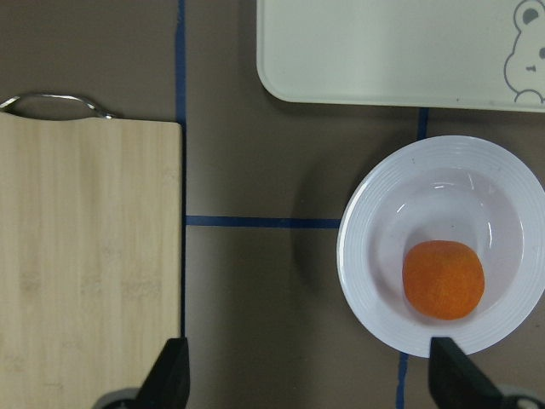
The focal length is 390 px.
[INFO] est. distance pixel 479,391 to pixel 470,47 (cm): 43.6
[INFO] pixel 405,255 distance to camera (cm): 45.3
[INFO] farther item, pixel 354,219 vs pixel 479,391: pixel 354,219
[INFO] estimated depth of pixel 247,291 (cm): 46.0
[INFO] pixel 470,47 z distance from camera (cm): 44.3
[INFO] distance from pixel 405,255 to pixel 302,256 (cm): 11.8
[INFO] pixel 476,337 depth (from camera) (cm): 44.7
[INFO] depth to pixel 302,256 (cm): 46.3
